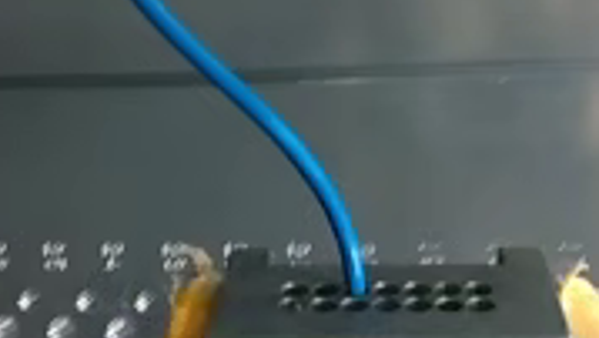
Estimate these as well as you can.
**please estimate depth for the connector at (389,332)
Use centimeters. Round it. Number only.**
11

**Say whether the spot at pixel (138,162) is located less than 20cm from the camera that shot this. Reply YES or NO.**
NO.

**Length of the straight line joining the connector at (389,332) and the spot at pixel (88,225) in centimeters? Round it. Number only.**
22

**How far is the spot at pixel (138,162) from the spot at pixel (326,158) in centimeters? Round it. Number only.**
6

